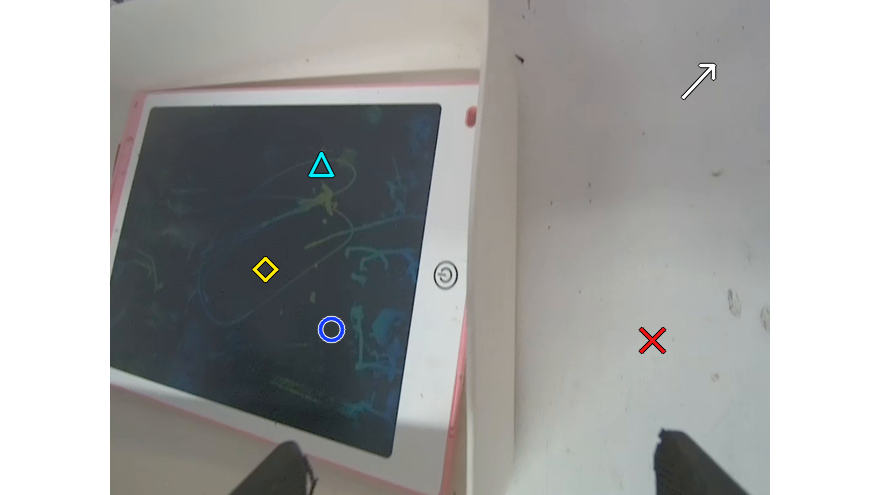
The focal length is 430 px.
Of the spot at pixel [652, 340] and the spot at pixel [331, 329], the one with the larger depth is the spot at pixel [331, 329].
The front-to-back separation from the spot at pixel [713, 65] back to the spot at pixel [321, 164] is 4cm.
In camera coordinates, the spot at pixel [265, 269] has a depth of 25cm.
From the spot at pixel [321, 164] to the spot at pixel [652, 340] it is 19cm.
